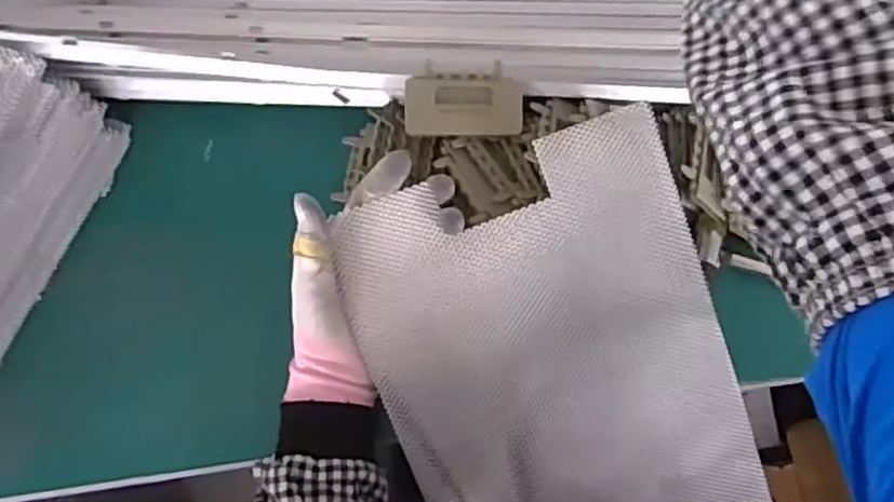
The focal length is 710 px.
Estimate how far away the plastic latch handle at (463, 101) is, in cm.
52.1
